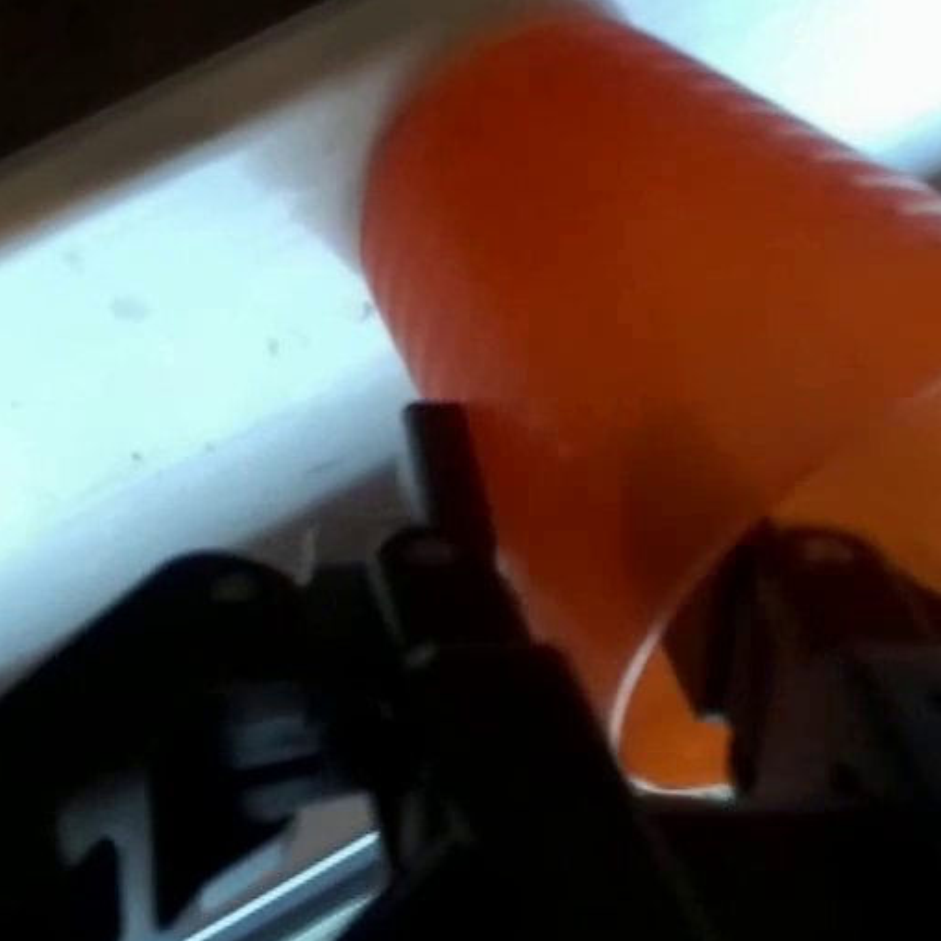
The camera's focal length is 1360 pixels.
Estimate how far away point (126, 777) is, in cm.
9.7
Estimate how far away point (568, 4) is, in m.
0.213
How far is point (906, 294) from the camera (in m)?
0.141
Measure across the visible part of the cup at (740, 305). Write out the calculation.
True size ~ 9.8 cm
Edges: (550, 7), (910, 572)
Size in pixels = sqrt((910 - 550)**2 + (572 - 7)**2) = 670 px
